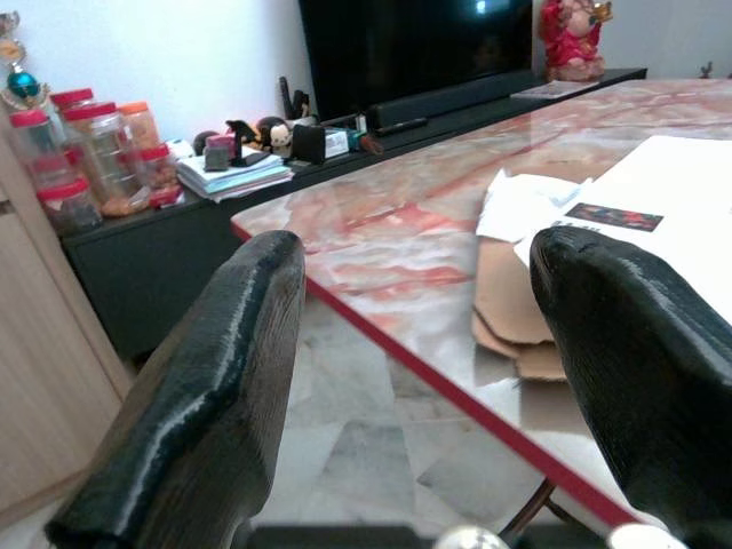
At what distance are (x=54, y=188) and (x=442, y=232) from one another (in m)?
0.96

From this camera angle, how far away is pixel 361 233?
43.0 centimetres

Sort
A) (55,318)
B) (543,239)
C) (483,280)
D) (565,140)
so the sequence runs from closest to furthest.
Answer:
(543,239)
(483,280)
(565,140)
(55,318)

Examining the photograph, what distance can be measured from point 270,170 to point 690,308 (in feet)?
3.78

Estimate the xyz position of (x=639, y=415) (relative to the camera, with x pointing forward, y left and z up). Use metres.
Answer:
(0.066, -0.039, -0.021)

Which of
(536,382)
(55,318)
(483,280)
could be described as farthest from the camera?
(55,318)

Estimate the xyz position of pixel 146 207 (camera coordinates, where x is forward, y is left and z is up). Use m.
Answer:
(1.133, 0.530, 0.144)

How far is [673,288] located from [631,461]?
27 mm

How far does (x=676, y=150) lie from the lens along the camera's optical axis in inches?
15.25

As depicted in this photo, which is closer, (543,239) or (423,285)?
(543,239)

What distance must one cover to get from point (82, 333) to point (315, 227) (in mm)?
729

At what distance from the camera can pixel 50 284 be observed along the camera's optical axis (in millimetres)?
886

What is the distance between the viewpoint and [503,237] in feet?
1.09

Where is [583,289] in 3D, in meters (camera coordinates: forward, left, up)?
(0.078, -0.036, -0.004)

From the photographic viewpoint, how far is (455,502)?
3.041 ft

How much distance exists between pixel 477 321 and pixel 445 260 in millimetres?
109

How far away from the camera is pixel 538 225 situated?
335 millimetres

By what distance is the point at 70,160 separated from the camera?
1.05 m

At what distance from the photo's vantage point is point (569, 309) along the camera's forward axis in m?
0.08

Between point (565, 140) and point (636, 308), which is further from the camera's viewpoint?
point (565, 140)

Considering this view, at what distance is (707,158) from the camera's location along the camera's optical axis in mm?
368

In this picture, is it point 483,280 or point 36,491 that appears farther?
point 36,491

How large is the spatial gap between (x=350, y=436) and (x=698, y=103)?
933 mm
